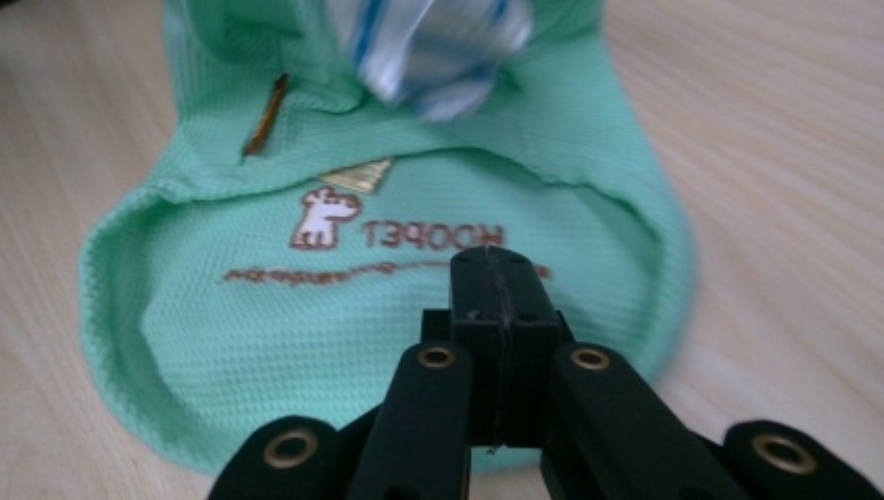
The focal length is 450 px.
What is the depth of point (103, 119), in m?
0.187
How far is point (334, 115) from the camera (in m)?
0.167
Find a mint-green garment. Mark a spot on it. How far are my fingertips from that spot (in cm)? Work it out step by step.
Where the fingertips would meet: at (477, 276), depth ~ 11.2 cm
Mint-green garment: at (397, 290), depth ~ 10.8 cm
Forward = object depth - fingertip depth = 10.8 - 11.2 = -0.4 cm
Right of the fingertips ~ -1.9 cm
Down from the fingertips ~ 0.3 cm
Total distance = sqrt(forward**2 + right**2 + down**2) = sqrt((-0.4)**2 + (-1.9)**2 + 0.3**2) = 2.0 cm
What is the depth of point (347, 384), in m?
0.098
